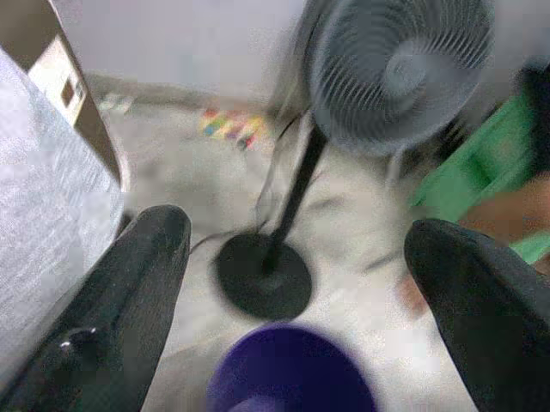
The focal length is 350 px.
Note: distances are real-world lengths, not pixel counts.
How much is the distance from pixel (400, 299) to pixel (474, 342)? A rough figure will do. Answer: 108 centimetres.
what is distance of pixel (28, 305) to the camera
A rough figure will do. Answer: 14 centimetres.
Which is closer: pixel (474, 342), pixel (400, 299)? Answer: Pixel (474, 342).
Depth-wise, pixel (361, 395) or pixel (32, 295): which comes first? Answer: Pixel (32, 295).
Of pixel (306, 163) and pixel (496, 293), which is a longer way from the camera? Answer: Pixel (306, 163).
